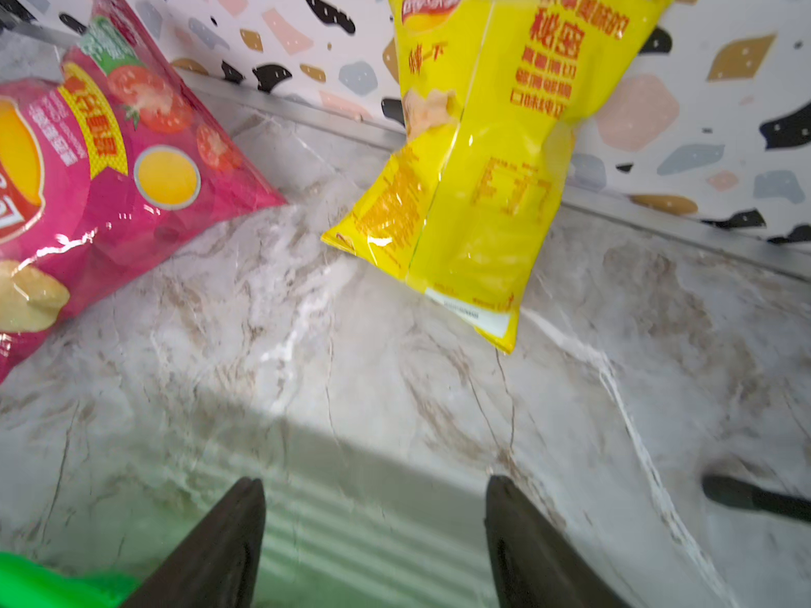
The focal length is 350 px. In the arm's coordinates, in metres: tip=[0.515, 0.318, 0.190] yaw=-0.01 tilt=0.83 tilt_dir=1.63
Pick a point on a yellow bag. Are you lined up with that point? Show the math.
Yellow bag: at (481, 164)
Where the gripper would land if it went straight down: (391, 458)
Error right in the picture ~ 0.056 m
Error up in the picture ~ 0.156 m
Picture right, in the arm's axes = (cos(yaw), sin(yaw)) = (cos(-0.01), sin(-0.01)) = (1.000, -0.010)
Picture up, in the arm's axes = (-sin(yaw), cos(yaw)) = (0.010, 1.000)
Move = error right * picture right + error up * picture up = 0.056 * (1.000, -0.010) + 0.156 * (0.010, 1.000) = (0.058, 0.155) m
New position = tip + move = (0.515, 0.318) + (0.058, 0.155) = (0.573, 0.473) m
Distance to move = sqrt(0.058**2 + 0.155**2) = 0.165 m
Lined up (within 0.02 m)? 0.165 >= 0.02, so no
